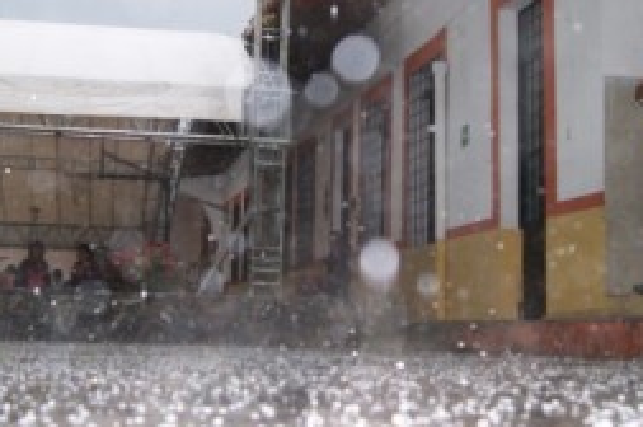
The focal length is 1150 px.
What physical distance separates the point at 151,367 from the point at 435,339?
5.03 meters

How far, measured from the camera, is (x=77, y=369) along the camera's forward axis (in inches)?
165

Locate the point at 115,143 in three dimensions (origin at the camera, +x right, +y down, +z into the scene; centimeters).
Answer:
(-296, -101, 1652)

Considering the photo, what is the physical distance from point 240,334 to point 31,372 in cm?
526

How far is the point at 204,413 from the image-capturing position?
2251mm

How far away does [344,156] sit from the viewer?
16.8 m

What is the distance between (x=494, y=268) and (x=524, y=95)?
5.22 ft

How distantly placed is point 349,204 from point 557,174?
23.5 ft

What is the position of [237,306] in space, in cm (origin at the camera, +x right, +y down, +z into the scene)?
(-67, 74, 918)

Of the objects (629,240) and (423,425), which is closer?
(423,425)

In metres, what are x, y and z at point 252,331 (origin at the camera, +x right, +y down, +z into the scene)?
(-0.54, 0.93, 9.11)

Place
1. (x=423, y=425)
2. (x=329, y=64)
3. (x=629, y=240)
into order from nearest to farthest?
(x=423, y=425), (x=629, y=240), (x=329, y=64)

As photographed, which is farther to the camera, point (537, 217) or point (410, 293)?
point (410, 293)

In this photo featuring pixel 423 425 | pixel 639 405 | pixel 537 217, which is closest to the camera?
pixel 423 425

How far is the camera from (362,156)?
15.6 meters

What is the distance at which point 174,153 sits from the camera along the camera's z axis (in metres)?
15.9

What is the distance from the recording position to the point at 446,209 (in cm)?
1203

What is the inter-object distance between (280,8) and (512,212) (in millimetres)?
3104

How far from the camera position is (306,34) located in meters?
15.1

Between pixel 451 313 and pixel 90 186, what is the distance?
780cm

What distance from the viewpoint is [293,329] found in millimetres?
9120

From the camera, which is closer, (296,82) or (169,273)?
(169,273)

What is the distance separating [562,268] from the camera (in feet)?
29.0
